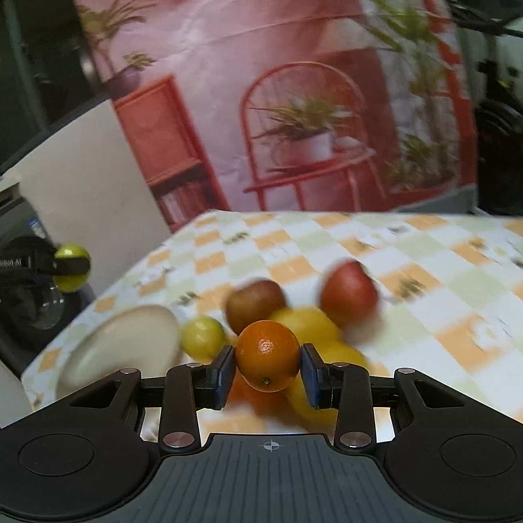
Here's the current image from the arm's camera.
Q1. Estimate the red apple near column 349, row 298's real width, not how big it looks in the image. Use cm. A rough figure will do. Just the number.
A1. 5

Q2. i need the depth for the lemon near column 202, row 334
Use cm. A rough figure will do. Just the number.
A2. 29

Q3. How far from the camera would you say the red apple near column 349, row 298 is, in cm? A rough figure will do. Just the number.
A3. 25

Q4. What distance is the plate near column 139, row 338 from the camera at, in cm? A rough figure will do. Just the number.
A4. 38

